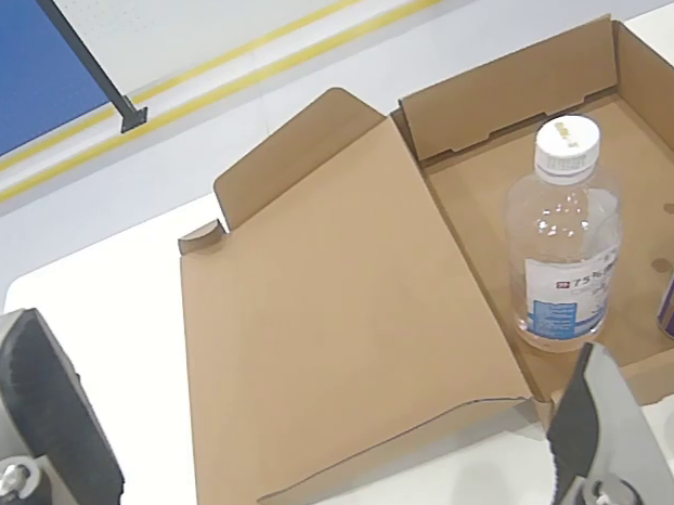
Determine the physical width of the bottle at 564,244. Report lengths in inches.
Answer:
2.5 in
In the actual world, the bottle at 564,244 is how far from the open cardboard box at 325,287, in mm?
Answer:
203 mm
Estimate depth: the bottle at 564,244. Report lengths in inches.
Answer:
11.4 in
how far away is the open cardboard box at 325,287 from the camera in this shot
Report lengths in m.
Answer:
0.444 m
